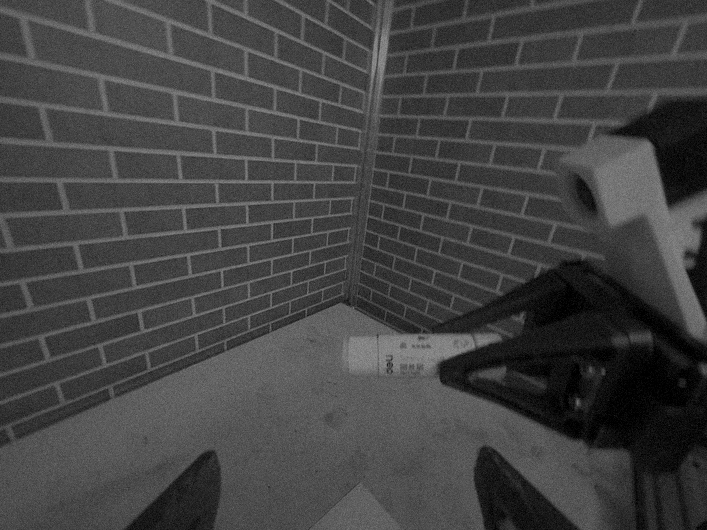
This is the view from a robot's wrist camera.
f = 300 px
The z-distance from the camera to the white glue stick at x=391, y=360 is seventeen centimetres.
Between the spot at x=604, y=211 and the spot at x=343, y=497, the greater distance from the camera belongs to the spot at x=343, y=497.
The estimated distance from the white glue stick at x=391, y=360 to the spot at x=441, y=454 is forty-one centimetres.
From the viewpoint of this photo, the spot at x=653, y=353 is fourteen centimetres away.
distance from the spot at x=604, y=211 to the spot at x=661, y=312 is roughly six centimetres
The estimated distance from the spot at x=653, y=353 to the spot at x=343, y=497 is thirty-nine centimetres.
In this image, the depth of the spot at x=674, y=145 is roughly eleven centimetres.
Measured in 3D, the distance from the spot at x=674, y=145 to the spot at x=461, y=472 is forty-eight centimetres.
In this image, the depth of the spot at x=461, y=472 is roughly forty-five centimetres.
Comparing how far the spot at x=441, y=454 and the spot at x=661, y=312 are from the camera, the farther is the spot at x=441, y=454.
